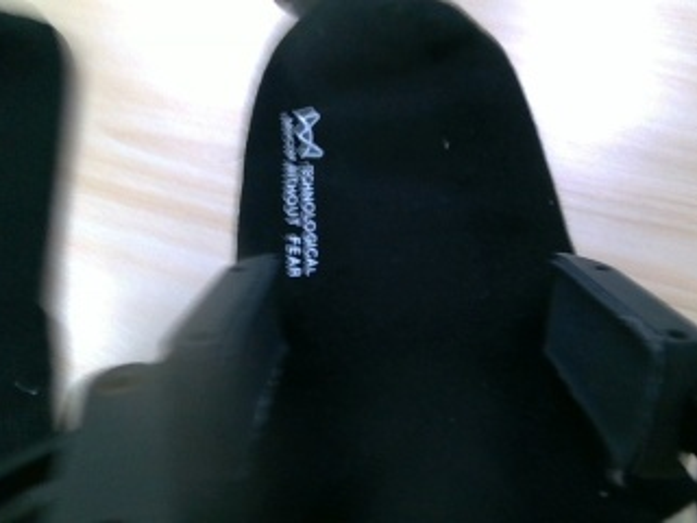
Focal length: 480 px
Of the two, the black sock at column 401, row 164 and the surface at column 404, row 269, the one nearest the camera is the surface at column 404, row 269.
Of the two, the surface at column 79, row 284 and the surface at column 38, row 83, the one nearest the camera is the surface at column 79, row 284.
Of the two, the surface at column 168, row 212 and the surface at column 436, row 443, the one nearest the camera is the surface at column 436, row 443.
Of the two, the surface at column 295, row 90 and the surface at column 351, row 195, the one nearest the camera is the surface at column 351, row 195.
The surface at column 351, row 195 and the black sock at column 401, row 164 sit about 1.8 cm from each other.
